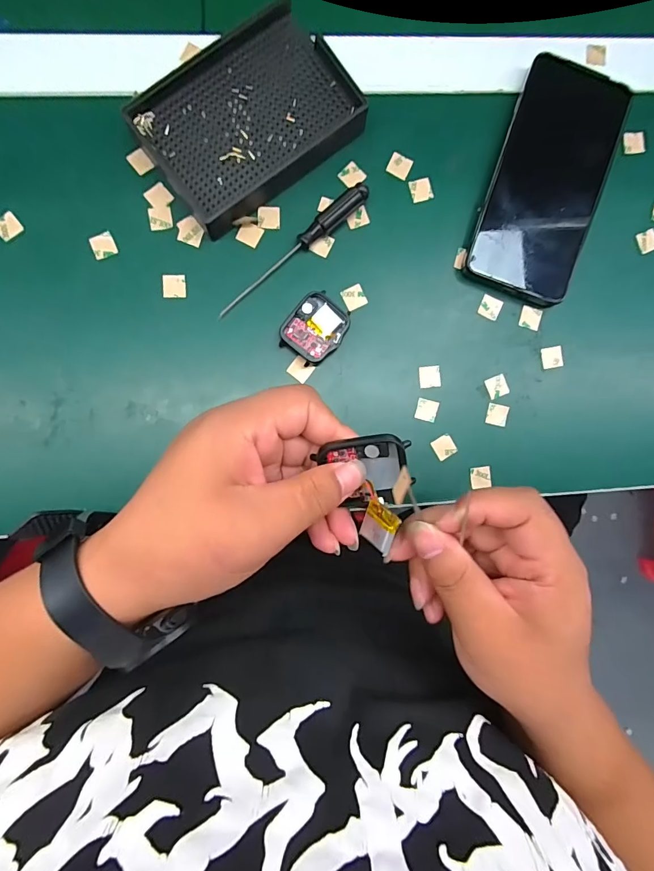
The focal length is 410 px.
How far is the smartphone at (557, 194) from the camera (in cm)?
29.8
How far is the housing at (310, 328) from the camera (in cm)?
28.9
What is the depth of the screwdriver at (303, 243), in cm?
28.7
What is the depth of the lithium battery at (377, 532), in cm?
20.4
